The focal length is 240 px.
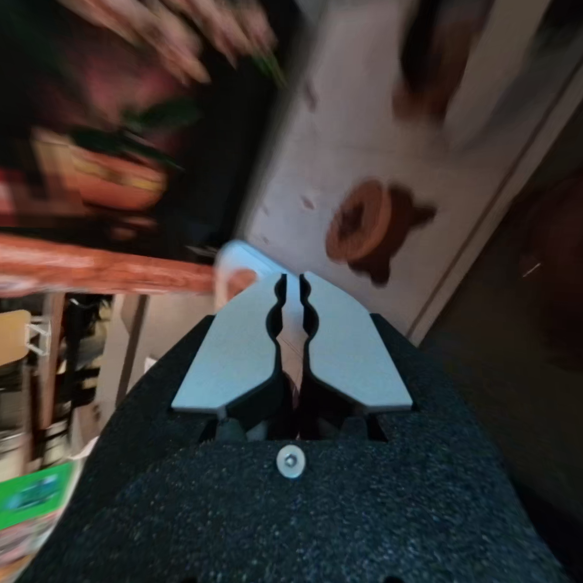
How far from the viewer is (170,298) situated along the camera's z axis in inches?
13.70

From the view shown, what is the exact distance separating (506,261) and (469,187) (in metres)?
0.040

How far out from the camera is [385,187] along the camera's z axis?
148 mm

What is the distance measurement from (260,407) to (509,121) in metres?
0.160

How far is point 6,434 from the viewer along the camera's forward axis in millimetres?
3840

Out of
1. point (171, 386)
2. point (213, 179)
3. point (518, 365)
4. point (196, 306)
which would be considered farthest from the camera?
point (196, 306)

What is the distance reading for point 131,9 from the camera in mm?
143

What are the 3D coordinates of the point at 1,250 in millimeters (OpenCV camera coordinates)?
(-179, -25, 151)

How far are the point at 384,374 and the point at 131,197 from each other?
0.207 meters

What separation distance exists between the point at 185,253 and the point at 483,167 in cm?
22.2

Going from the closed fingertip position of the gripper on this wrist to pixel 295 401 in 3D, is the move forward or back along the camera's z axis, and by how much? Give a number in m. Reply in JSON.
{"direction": "forward", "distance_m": 0.039}

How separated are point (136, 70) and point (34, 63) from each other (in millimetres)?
50

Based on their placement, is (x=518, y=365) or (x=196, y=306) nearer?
(x=518, y=365)

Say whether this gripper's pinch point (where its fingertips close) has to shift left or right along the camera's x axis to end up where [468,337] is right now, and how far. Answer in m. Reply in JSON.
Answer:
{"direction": "right", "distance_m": 0.084}

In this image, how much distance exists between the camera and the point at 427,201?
0.433ft

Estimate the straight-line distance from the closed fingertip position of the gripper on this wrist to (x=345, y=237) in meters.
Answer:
0.049

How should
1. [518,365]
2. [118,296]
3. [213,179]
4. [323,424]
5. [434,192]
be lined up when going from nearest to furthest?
[518,365], [434,192], [323,424], [213,179], [118,296]

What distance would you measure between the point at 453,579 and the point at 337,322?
2.49 inches

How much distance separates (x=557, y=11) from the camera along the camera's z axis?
0.219ft

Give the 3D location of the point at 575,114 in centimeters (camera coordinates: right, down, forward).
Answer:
(11.4, -7.1, 9.8)

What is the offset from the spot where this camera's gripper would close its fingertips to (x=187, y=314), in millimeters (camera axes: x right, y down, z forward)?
(-132, 37, 165)

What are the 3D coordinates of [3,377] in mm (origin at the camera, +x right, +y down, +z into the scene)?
(-2686, 800, 2281)

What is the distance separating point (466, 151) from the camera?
121 millimetres

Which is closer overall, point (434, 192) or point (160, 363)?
point (160, 363)

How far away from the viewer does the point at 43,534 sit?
0.552 metres

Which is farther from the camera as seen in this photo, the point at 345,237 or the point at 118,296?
the point at 118,296

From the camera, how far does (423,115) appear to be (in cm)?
13.6
